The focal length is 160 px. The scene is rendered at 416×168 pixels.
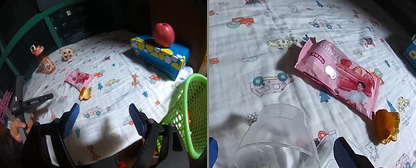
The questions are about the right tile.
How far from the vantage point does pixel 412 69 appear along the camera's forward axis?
1.210 feet

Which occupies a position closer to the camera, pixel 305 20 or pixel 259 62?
pixel 259 62

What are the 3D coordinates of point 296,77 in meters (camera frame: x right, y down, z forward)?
(-0.020, -0.007, 0.202)

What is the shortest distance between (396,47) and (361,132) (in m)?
0.311

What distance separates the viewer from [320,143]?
165mm

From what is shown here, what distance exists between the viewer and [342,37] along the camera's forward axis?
12.05 inches

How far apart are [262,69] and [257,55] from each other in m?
0.022

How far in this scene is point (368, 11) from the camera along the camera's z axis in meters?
0.491

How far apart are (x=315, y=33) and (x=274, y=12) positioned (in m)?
0.084

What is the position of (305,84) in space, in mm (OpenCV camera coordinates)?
(-9, 1, 202)

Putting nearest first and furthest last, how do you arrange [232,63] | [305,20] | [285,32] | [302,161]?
[302,161] → [232,63] → [285,32] → [305,20]

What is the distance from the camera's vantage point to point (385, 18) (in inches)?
20.51

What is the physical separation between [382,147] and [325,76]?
122mm

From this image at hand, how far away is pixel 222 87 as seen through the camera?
0.512 feet

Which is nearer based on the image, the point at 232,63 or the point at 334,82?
the point at 232,63

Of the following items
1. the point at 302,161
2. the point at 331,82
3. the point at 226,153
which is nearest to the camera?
the point at 226,153

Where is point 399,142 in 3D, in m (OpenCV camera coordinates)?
(0.138, 0.082, 0.213)

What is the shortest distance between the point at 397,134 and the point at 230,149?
20.9 cm

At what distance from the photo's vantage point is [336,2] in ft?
1.378

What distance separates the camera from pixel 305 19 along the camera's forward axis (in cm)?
29.5

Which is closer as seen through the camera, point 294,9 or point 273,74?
point 273,74

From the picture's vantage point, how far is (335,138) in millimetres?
175

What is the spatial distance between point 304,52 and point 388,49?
0.842 ft
